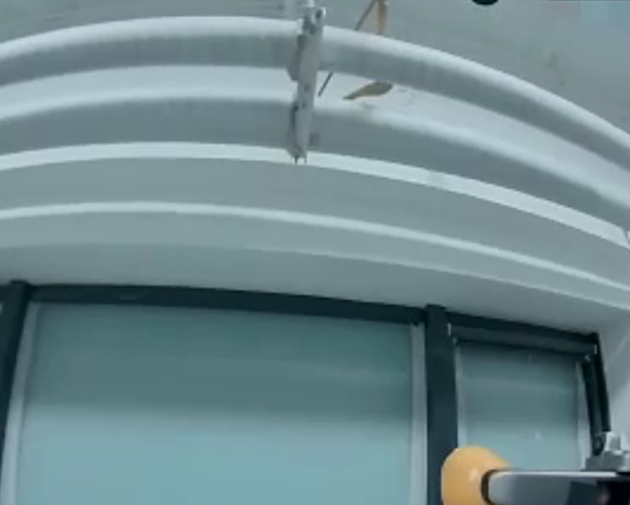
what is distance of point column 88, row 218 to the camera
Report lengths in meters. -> 1.133 meters
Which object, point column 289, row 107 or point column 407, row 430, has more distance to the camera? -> point column 407, row 430
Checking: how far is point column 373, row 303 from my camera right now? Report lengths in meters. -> 1.424 meters
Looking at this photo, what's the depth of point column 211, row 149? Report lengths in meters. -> 1.161 meters
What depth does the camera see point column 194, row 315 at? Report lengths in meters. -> 1.343 meters
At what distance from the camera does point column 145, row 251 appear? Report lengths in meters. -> 1.125 meters
